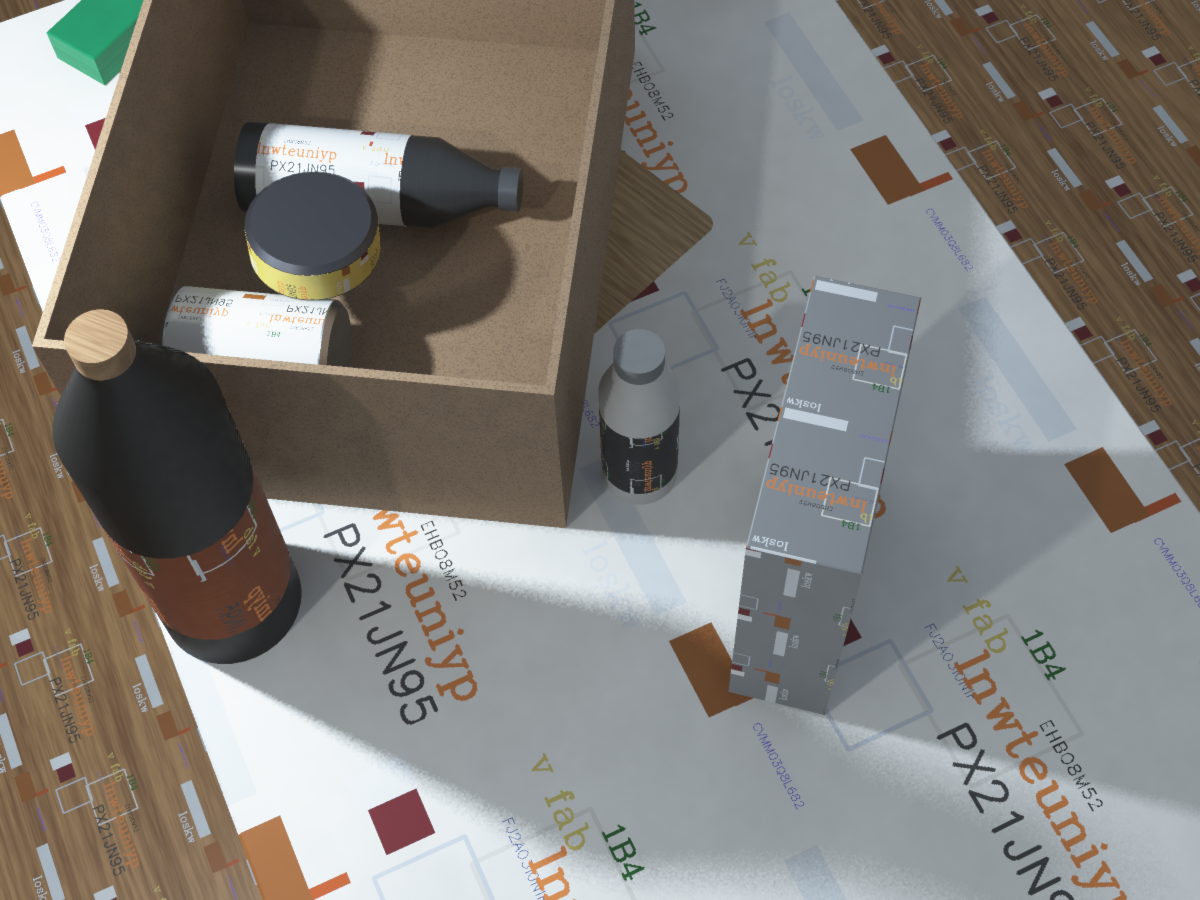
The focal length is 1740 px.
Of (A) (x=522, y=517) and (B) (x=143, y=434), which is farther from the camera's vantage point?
(A) (x=522, y=517)

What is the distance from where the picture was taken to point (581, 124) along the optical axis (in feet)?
4.171

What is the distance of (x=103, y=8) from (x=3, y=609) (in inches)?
36.99

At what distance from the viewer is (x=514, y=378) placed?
3.839ft

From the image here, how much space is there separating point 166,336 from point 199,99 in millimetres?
211

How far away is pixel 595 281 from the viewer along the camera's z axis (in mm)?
1162

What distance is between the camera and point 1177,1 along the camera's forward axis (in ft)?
7.926

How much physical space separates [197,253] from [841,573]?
568 mm

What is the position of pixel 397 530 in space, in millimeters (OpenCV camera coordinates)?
(-130, 52, 1121)

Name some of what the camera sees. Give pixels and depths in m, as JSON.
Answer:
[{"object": "box", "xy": [820, 492], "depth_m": 0.896}]

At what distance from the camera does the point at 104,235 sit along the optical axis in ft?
3.519

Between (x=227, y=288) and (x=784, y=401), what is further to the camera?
(x=227, y=288)

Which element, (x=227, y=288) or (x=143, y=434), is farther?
(x=227, y=288)

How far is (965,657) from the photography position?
3.515 feet

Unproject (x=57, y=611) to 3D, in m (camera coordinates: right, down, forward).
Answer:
(-0.627, 0.187, 2.015)

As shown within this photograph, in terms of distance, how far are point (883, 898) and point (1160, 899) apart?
158 mm

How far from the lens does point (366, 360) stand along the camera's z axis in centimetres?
117.9

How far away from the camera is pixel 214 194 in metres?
1.249
